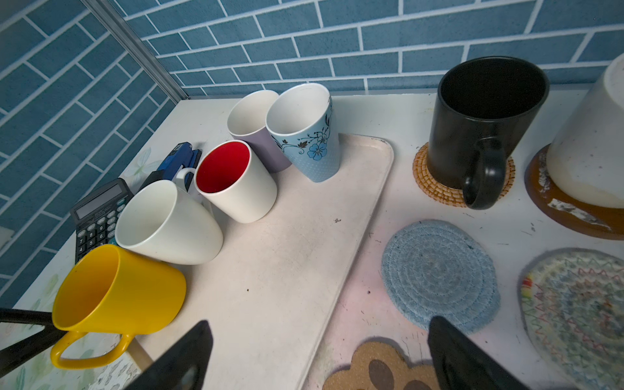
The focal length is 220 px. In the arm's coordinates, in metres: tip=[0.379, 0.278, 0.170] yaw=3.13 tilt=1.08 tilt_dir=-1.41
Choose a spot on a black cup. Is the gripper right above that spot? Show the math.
Black cup: pixel (486, 121)
Going straight down, the gripper lands at: (362, 346)
Offset right in the picture ≈ 0.129 m
Offset up in the picture ≈ 0.140 m
Picture right, in the arm's axes = (cos(yaw), sin(yaw)) = (cos(3.13), sin(3.13)) = (-1.000, 0.012)
Picture up, in the arm's axes = (-sin(yaw), cos(yaw)) = (-0.012, -1.000)
Move = offset right * picture right + offset up * picture up = 0.129 * (-1.000, 0.012) + 0.140 * (-0.012, -1.000) = (-0.131, -0.138) m
Target = tip + move = (0.379, 0.278) + (-0.131, -0.138) = (0.248, 0.140) m
Distance to move = sqrt((-0.131)^2 + (-0.138)^2) = 0.190 m
Lined up (within 0.02 m)? 0.190 >= 0.02, so no
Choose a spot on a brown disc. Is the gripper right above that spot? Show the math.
Brown disc: pixel (570, 216)
Going straight down, the gripper lands at: (362, 346)
Offset right in the picture ≈ 0.210 m
Offset up in the picture ≈ 0.095 m
Picture right, in the arm's axes = (cos(yaw), sin(yaw)) = (cos(3.13), sin(3.13)) = (-1.000, 0.012)
Picture up, in the arm's axes = (-sin(yaw), cos(yaw)) = (-0.012, -1.000)
Move = offset right * picture right + offset up * picture up = 0.210 * (-1.000, 0.012) + 0.095 * (-0.012, -1.000) = (-0.211, -0.092) m
Target = tip + move = (0.379, 0.278) + (-0.211, -0.092) = (0.168, 0.186) m
Distance to move = sqrt((-0.211)^2 + (-0.092)^2) = 0.230 m
Lined up (within 0.02 m)? 0.230 >= 0.02, so no
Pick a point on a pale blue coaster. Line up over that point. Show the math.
Pale blue coaster: pixel (439, 273)
Going straight down, the gripper lands at: (362, 346)
Offset right in the picture ≈ 0.084 m
Offset up in the picture ≈ 0.058 m
Picture right, in the arm's axes = (cos(yaw), sin(yaw)) = (cos(3.13), sin(3.13)) = (-1.000, 0.012)
Picture up, in the arm's axes = (-sin(yaw), cos(yaw)) = (-0.012, -1.000)
Move = offset right * picture right + offset up * picture up = 0.084 * (-1.000, 0.012) + 0.058 * (-0.012, -1.000) = (-0.085, -0.057) m
Target = tip + move = (0.379, 0.278) + (-0.085, -0.057) = (0.294, 0.221) m
Distance to move = sqrt((-0.085)^2 + (-0.057)^2) = 0.102 m
Lined up already (within 0.02 m)? 0.102 >= 0.02, so no
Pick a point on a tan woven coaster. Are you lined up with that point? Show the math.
Tan woven coaster: pixel (425, 179)
Going straight down, the gripper lands at: (362, 346)
Offset right in the picture ≈ 0.099 m
Offset up in the picture ≈ 0.168 m
Picture right, in the arm's axes = (cos(yaw), sin(yaw)) = (cos(3.13), sin(3.13)) = (-1.000, 0.012)
Picture up, in the arm's axes = (-sin(yaw), cos(yaw)) = (-0.012, -1.000)
Move = offset right * picture right + offset up * picture up = 0.099 * (-1.000, 0.012) + 0.168 * (-0.012, -1.000) = (-0.101, -0.167) m
Target = tip + move = (0.379, 0.278) + (-0.101, -0.167) = (0.278, 0.111) m
Distance to move = sqrt((-0.101)^2 + (-0.167)^2) = 0.195 m
Lined up (within 0.02 m)? 0.195 >= 0.02, so no
